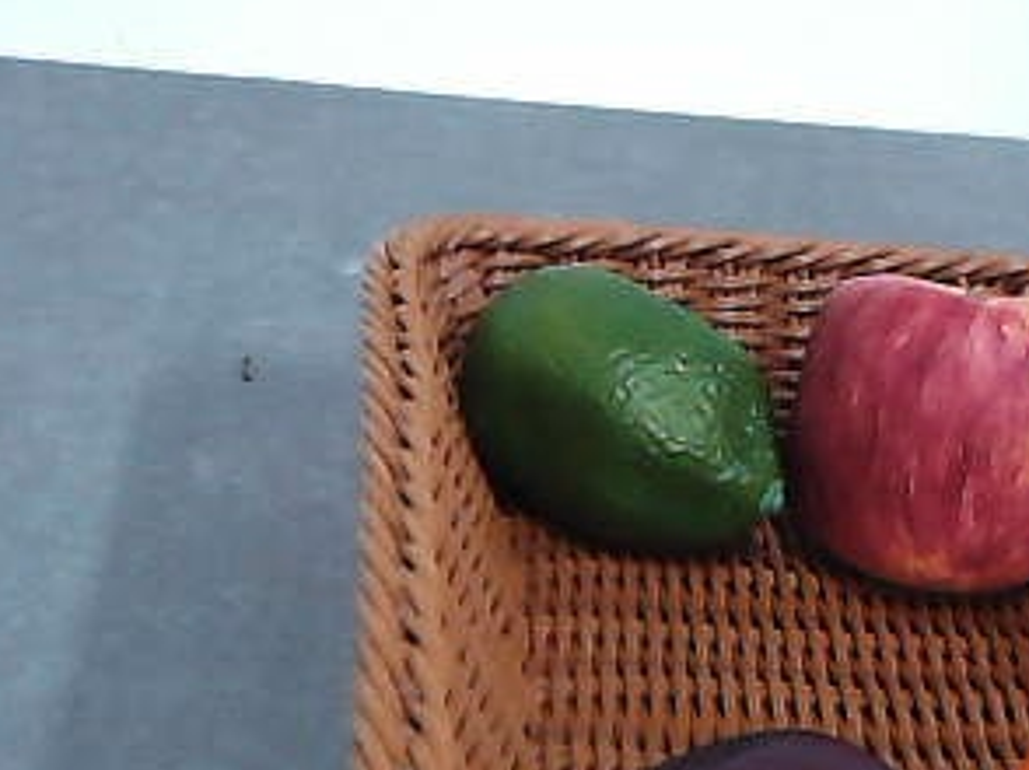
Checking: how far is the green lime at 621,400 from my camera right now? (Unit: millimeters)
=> about 348 mm
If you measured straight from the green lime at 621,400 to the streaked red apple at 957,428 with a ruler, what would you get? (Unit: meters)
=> about 0.072 m
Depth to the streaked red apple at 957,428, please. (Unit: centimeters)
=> about 33.5 cm
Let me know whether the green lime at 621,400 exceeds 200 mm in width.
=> no
